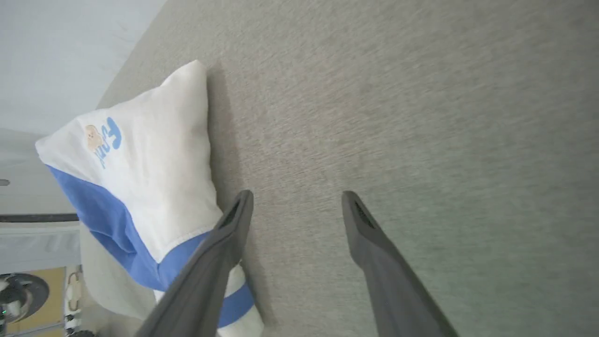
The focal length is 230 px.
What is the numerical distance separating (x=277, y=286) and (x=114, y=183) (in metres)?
0.166

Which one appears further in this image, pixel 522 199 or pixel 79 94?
pixel 79 94

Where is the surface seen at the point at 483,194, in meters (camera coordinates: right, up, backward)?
(0.089, -0.013, -0.109)

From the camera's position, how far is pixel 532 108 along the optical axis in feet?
0.332

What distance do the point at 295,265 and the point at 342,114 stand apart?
0.353ft

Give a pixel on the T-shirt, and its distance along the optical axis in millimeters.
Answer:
[154,164], 183 millimeters

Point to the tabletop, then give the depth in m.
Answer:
(421, 116), 0.126 m

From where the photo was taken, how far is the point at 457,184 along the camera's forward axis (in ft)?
0.375

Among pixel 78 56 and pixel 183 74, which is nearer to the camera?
pixel 183 74

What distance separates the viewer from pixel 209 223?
18.2 centimetres

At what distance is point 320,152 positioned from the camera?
156 millimetres

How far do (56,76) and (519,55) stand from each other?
2.927ft

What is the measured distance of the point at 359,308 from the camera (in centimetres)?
14.0

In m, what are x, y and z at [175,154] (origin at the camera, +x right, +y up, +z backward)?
(-0.097, 0.010, -0.183)

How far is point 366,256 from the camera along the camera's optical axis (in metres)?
0.081

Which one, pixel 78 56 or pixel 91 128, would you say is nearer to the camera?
pixel 91 128

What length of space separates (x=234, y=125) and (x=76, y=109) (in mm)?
831

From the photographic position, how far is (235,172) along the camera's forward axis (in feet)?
0.661

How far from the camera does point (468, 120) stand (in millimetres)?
114
